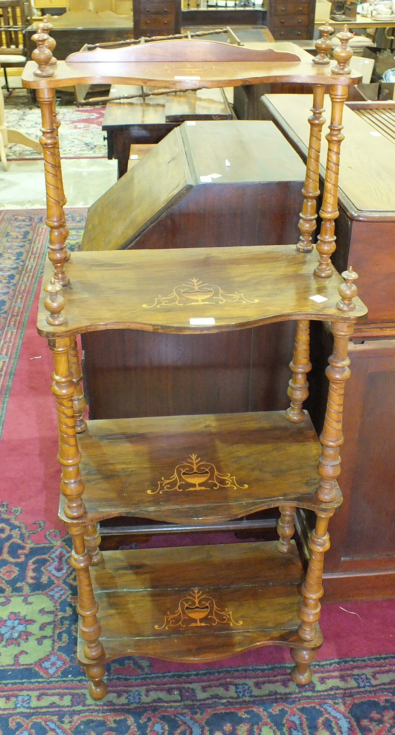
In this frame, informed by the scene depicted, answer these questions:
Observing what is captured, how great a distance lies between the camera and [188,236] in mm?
1966

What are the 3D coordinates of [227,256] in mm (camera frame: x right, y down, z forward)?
(73, -272, 1626)

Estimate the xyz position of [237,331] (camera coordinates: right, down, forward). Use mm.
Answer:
(124, -110, 2037)

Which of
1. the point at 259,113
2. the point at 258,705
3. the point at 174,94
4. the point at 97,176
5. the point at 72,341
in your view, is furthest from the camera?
the point at 97,176

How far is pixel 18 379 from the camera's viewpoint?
3145 millimetres

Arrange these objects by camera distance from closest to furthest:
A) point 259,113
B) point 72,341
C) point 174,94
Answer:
point 72,341 → point 259,113 → point 174,94

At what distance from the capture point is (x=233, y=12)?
7164 mm

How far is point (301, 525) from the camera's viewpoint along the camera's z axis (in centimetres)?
212

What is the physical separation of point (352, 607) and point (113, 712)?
784mm

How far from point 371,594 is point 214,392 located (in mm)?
800

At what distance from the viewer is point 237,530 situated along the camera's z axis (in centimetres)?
227

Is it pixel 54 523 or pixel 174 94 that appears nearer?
pixel 54 523

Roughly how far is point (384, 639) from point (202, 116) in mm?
3007

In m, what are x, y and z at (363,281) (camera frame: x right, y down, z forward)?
(0.40, -0.21, 1.60)

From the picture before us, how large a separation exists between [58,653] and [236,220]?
1.36 m

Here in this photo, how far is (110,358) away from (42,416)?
3.22 ft

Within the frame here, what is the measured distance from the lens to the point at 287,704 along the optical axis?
5.90 ft

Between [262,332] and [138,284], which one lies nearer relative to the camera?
[138,284]

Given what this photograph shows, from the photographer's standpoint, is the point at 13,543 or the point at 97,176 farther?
the point at 97,176

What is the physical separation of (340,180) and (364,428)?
660 mm

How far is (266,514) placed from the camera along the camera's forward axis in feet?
7.46

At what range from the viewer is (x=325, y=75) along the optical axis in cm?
134

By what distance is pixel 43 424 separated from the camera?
9.37 feet
